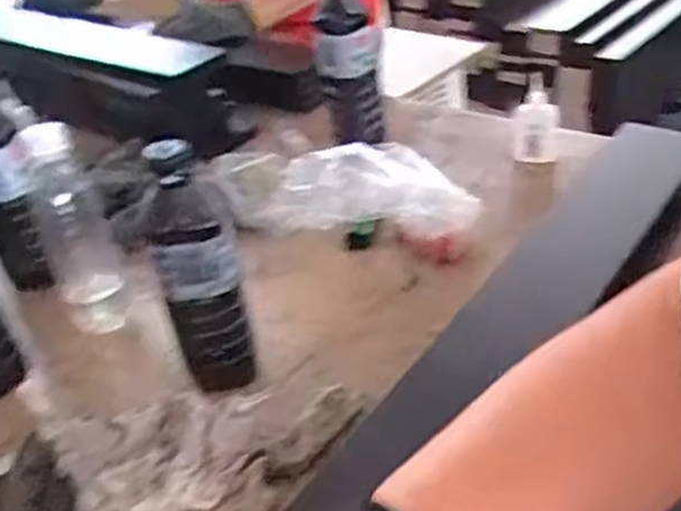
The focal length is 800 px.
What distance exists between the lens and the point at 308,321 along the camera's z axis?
72.0 centimetres

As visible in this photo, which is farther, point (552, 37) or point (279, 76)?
point (552, 37)

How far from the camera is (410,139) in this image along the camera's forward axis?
38.17 inches

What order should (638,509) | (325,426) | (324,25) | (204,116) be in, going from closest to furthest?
1. (638,509)
2. (325,426)
3. (324,25)
4. (204,116)

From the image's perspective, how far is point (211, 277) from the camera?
0.590 metres

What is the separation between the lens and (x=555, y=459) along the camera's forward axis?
0.310 meters

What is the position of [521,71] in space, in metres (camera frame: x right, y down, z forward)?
(0.510, -0.513, 2.240)

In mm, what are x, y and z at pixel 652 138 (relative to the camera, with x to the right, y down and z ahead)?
(331, -124, 831)

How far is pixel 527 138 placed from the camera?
2.930 feet

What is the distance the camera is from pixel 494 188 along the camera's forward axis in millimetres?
857

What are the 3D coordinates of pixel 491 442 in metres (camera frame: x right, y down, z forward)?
(0.059, 0.073, 0.305)

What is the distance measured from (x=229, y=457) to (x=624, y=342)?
1.107 feet

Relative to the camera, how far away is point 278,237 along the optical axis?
2.672 ft

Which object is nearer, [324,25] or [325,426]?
[325,426]

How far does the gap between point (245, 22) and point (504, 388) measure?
0.970m

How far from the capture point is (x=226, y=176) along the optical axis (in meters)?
0.836

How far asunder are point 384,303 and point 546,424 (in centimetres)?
42.2

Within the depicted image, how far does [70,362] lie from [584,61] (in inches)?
72.64

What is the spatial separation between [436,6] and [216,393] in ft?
6.142

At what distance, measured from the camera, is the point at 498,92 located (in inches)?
90.98

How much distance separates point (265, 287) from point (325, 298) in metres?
0.058

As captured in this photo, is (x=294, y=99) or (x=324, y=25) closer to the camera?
(x=324, y=25)

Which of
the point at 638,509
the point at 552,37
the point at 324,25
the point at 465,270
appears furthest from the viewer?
the point at 552,37
